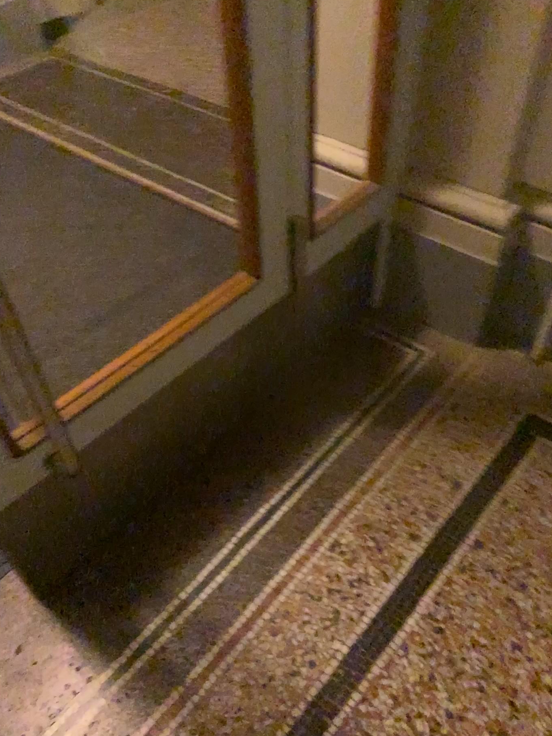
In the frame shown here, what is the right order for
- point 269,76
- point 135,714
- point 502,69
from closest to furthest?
1. point 269,76
2. point 135,714
3. point 502,69

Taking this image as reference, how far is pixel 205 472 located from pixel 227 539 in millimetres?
190

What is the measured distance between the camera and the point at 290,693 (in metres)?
1.23

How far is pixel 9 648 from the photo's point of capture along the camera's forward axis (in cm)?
131

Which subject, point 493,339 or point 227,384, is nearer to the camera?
point 227,384

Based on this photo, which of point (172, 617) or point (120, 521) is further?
point (120, 521)

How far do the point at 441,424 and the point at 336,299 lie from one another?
0.43 metres

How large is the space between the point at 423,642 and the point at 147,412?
726 millimetres

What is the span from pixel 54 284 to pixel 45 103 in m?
1.45

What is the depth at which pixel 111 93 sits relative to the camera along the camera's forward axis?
10.3ft

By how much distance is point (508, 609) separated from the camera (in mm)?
1333

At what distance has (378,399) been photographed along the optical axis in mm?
1731

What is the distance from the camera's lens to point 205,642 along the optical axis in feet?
4.28

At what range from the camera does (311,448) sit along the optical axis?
1.63m

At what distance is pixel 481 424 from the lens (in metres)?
1.66

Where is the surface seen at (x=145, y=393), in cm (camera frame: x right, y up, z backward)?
(-27, -5, -130)

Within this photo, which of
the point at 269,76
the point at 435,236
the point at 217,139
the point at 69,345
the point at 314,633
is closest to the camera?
the point at 269,76

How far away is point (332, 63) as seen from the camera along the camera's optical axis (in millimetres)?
1689

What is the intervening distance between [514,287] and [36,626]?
4.71ft

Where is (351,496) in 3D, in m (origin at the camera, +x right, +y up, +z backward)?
(0.18, -0.31, -1.53)

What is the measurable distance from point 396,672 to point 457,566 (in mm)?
268

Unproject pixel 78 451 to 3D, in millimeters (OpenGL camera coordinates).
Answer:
(-375, -158, -1219)

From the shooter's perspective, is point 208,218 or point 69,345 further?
point 208,218
